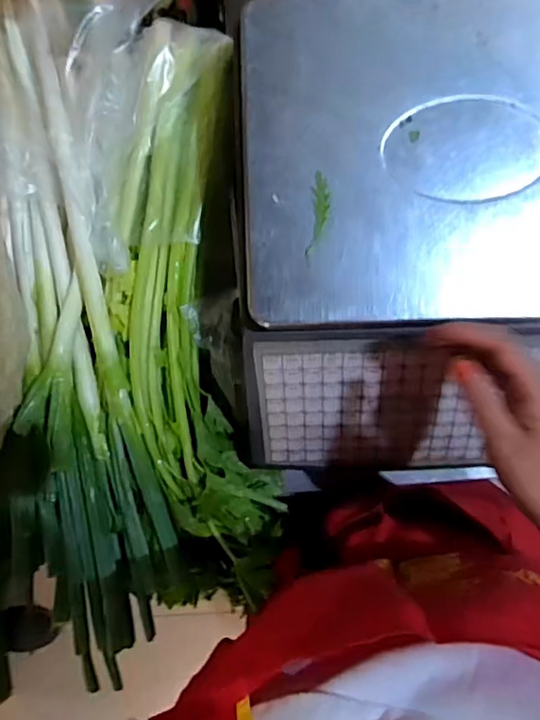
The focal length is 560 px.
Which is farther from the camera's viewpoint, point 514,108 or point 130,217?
point 130,217

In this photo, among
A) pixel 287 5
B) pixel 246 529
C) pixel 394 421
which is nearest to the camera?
pixel 287 5

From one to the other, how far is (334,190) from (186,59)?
0.770 feet

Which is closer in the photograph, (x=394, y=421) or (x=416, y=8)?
(x=416, y=8)

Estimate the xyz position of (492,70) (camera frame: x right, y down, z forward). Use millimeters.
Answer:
(170, -221, 423)

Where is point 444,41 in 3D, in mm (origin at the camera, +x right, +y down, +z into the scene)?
(133, -244, 425)

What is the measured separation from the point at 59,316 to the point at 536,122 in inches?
18.04

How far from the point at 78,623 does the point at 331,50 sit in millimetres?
559

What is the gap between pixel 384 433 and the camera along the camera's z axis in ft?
1.735

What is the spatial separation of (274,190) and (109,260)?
0.646 ft

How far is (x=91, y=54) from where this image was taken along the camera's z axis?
548 millimetres

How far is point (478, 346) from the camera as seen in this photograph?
370 mm

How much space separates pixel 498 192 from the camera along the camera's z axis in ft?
1.392

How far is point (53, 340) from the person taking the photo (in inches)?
21.95

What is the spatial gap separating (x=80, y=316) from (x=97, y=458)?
140 mm

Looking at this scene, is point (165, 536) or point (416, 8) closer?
point (416, 8)

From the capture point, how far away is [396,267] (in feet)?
1.411

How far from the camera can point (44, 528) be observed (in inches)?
22.11

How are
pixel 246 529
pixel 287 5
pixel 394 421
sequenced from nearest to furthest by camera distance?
pixel 287 5 < pixel 394 421 < pixel 246 529

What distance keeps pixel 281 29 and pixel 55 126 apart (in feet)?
0.881

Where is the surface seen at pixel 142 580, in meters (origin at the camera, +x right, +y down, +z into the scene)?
(-0.126, 0.217, 0.559)

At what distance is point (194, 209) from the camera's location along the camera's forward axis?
536 millimetres

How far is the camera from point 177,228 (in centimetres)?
54.8
